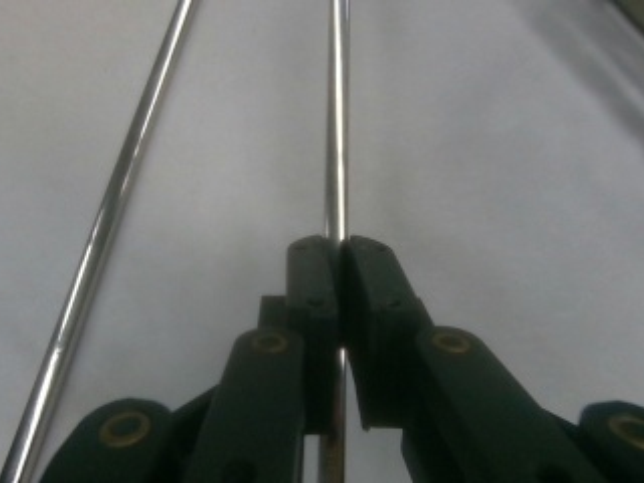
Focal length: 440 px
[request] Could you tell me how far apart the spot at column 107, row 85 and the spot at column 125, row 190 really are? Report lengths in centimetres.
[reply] 3
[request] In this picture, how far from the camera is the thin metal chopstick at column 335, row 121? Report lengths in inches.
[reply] 5
